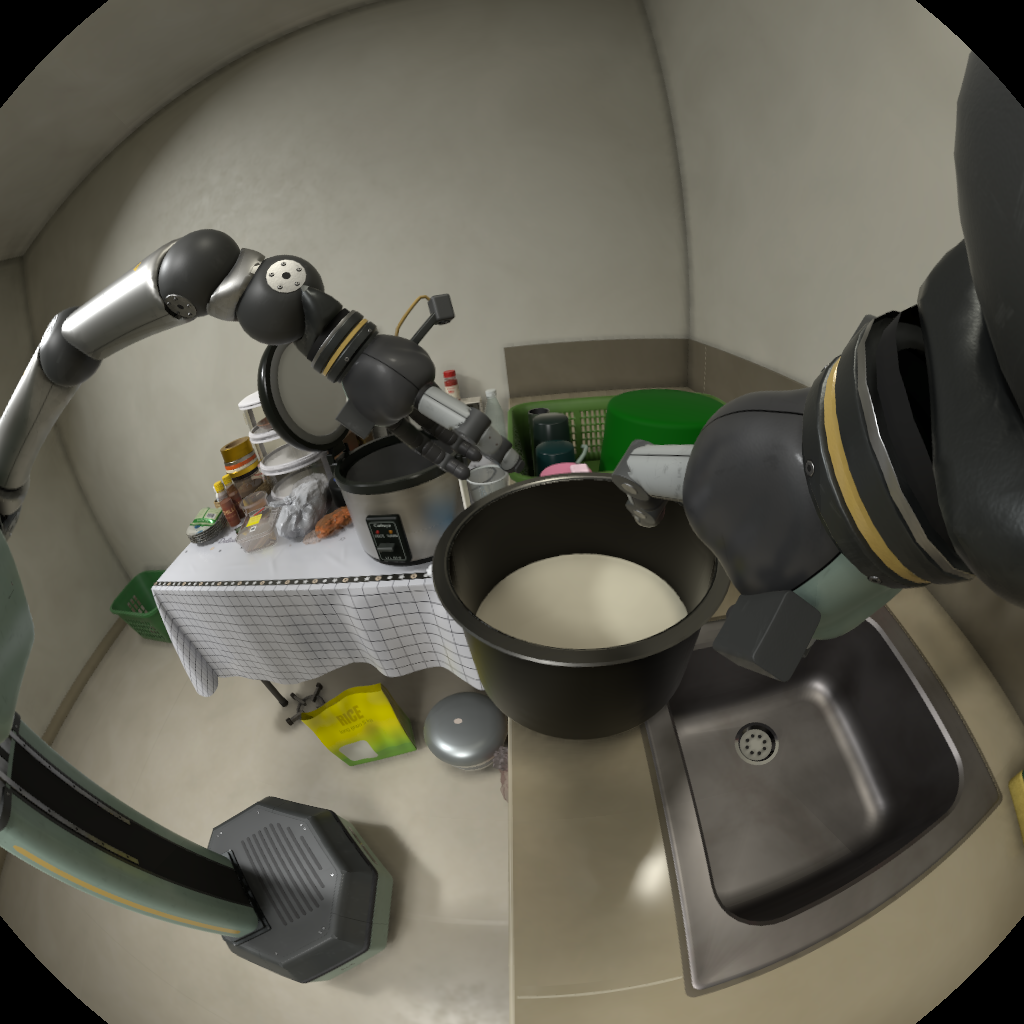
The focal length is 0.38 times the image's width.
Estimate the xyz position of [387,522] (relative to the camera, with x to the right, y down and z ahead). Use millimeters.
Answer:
(-229, 19, 698)

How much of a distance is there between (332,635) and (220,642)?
1.436 feet

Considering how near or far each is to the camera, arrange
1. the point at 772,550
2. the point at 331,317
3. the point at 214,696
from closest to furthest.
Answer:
the point at 772,550 < the point at 331,317 < the point at 214,696

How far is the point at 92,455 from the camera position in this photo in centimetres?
127.3

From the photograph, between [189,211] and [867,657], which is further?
[189,211]

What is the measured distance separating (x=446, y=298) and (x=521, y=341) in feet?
3.005

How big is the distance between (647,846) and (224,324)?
1714 mm

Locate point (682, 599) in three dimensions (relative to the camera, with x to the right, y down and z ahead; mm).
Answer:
(176, 90, 374)

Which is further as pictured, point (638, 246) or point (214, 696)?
point (214, 696)

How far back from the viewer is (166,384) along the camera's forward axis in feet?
3.746

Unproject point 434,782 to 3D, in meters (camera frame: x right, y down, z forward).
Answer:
(-0.241, 0.840, 1.005)

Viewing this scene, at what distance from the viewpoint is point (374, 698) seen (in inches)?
40.29

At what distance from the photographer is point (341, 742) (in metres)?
1.004

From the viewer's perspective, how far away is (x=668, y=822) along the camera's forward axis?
22.5cm

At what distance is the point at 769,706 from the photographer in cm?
41.8

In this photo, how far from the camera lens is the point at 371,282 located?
1036 millimetres

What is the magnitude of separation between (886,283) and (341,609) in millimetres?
1199

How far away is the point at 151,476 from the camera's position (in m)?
1.363

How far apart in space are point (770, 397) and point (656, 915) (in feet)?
1.084

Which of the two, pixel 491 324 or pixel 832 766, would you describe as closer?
pixel 832 766

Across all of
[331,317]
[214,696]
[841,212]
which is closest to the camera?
[331,317]

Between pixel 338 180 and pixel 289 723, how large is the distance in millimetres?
1891

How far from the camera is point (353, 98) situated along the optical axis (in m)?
0.669
